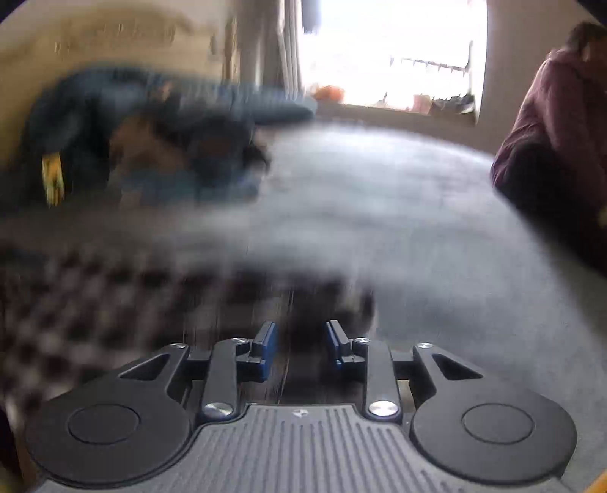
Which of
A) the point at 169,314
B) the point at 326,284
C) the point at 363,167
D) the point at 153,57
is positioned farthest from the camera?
the point at 153,57

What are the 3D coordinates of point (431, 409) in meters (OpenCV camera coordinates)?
(0.030, 0.034, 0.053)

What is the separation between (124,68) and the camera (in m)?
0.887

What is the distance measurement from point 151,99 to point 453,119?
196.7cm

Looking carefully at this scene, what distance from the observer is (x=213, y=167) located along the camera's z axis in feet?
2.066

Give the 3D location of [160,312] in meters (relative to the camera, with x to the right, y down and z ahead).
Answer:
(-0.151, 0.057, 0.274)

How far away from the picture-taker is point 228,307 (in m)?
0.283

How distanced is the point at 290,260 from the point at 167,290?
0.160m

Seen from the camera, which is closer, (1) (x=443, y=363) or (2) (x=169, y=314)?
(1) (x=443, y=363)

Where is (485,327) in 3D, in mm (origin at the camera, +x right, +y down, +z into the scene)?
(205, 76, 262)

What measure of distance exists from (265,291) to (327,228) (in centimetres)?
17.8

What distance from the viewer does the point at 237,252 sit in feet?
1.261

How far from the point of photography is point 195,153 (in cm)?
62.3

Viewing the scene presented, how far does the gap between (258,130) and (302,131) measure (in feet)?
0.656

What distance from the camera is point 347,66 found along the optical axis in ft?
7.295

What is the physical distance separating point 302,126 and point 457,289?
1218 mm

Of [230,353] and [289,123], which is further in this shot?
[289,123]

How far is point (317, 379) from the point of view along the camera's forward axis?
214 mm

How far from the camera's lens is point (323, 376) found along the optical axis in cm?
21.6

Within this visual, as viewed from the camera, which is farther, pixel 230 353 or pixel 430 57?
pixel 430 57

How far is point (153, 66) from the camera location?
1141mm

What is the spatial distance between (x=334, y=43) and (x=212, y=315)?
108.80 inches

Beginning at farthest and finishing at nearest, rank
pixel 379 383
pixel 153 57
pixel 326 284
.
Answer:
pixel 153 57 → pixel 326 284 → pixel 379 383
